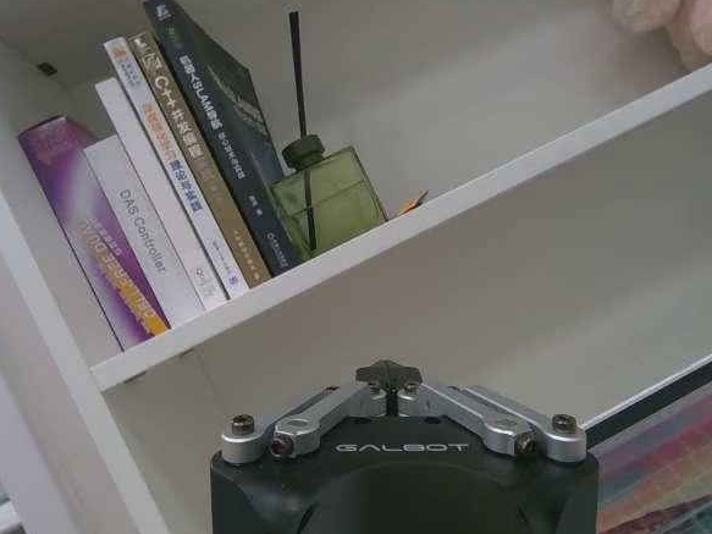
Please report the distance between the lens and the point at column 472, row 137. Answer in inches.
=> 23.8 inches.
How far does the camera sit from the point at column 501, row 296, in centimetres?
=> 59.9 centimetres.
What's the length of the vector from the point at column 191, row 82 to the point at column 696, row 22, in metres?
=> 0.507 metres.
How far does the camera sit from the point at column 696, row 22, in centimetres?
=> 48.8 centimetres.
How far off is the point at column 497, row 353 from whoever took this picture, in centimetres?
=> 59.7 centimetres.
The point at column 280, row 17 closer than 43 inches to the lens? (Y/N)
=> Y.
